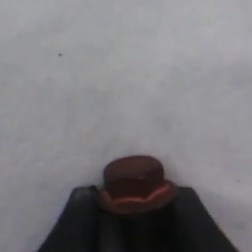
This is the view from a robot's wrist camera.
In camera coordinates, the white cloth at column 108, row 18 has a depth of 10.8 centimeters.
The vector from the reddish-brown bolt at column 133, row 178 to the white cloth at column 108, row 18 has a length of 3.8 centimeters.
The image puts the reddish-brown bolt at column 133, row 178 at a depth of 10.3 centimeters.
